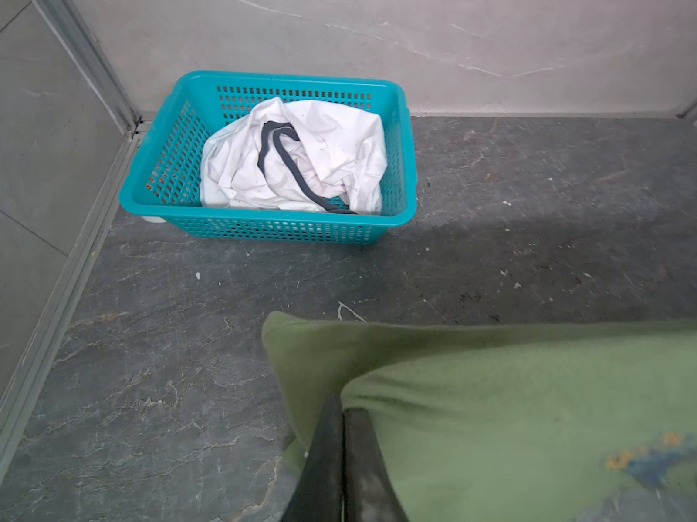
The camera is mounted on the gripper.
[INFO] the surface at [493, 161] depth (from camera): 55.8 centimetres
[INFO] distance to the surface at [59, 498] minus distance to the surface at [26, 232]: -8.3 centimetres
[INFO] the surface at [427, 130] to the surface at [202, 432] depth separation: 26.5 centimetres
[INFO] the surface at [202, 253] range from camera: 43.8 centimetres
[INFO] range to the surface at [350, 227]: 38.2 centimetres
